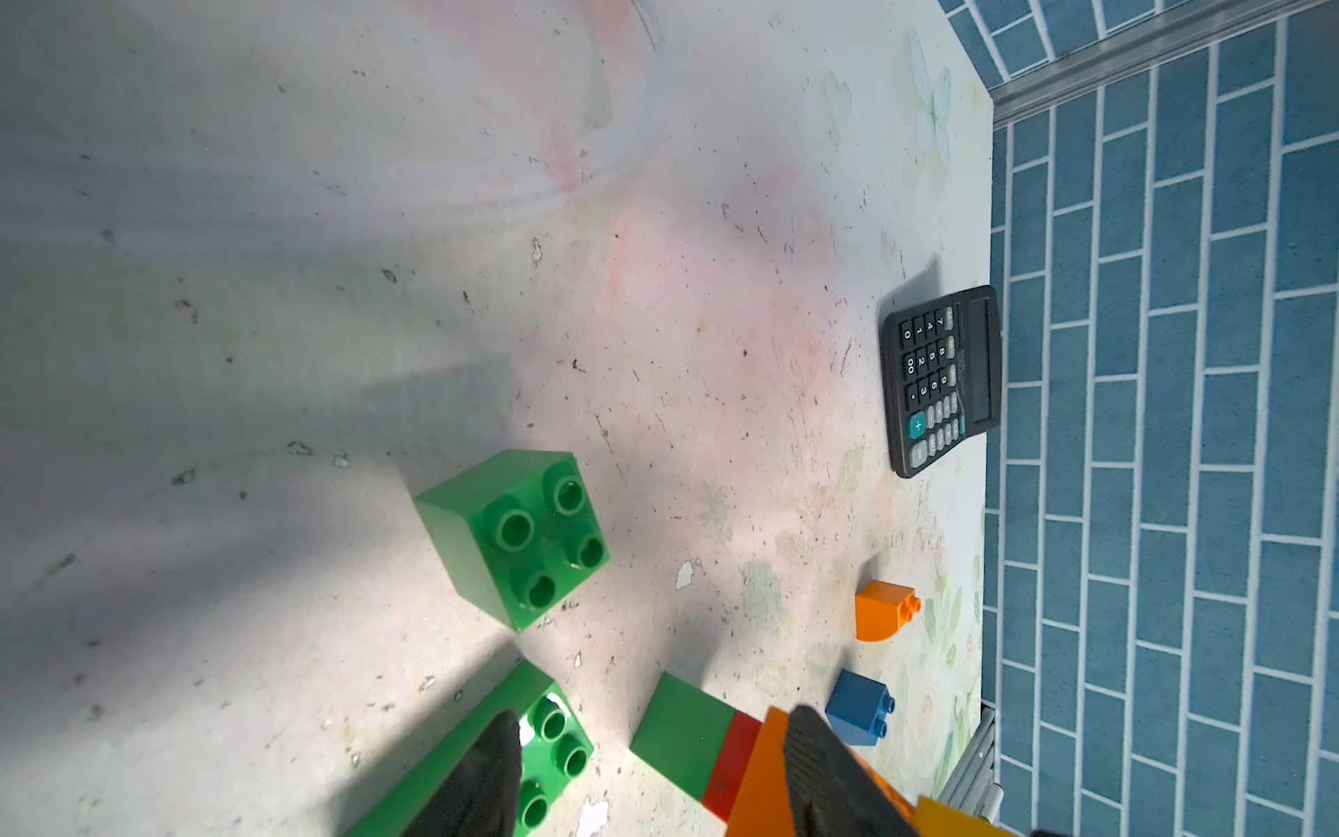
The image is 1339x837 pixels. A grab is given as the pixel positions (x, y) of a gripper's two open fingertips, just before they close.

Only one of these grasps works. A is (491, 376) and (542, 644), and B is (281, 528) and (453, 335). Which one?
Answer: A

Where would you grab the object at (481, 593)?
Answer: [[436, 401], [562, 615]]

